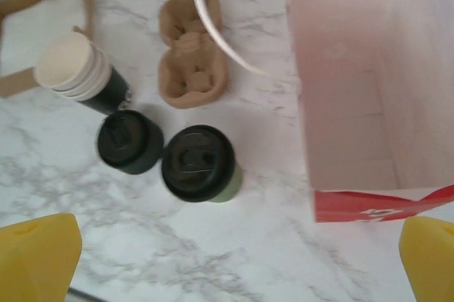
(1) Estimate depth: the black lid located at (x=198, y=158). Reply in plain English.
Solution: The camera is separated from the black lid located at (x=198, y=158) by 35.9 centimeters.
(2) Test: the black lid located at (x=198, y=158) width greater than 3 centimeters? Answer yes or no.
Solution: Yes
